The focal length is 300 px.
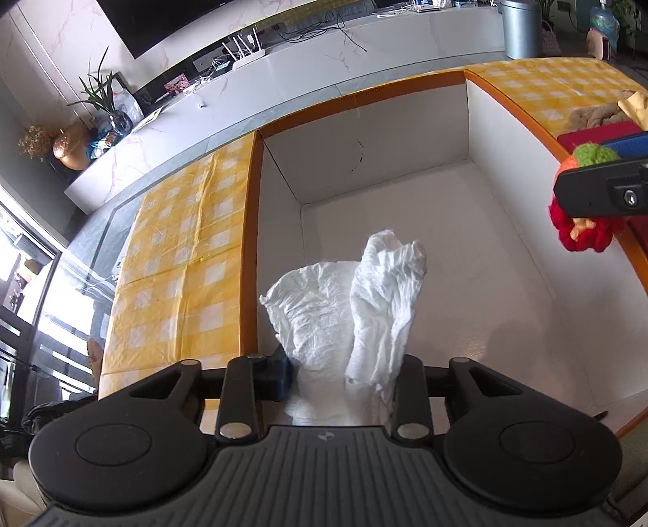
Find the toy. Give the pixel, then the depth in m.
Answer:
[583,237], 0.086 m

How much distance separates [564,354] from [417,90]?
0.845ft

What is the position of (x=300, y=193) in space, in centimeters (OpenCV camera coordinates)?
(-2.8, -8.4, 32.1)

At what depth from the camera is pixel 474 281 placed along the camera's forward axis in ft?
0.757

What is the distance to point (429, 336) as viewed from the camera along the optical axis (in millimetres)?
221

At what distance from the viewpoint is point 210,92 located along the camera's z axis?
134.8cm

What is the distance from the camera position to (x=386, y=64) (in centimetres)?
135.1

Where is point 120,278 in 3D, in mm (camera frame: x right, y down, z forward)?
(-337, 13, 416)

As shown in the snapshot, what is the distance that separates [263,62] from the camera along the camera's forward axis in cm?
127.2

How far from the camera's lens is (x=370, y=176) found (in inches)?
12.34

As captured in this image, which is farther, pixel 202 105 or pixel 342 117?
pixel 202 105

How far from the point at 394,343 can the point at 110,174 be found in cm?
219.7

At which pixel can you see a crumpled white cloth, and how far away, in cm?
(344,308), 10.6 cm

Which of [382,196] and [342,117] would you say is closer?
[342,117]

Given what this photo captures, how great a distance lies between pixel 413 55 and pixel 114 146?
73.19 inches

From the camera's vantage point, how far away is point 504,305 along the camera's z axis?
8.31 inches

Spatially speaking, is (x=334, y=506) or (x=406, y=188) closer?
(x=334, y=506)

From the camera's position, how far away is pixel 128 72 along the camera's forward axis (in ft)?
4.190
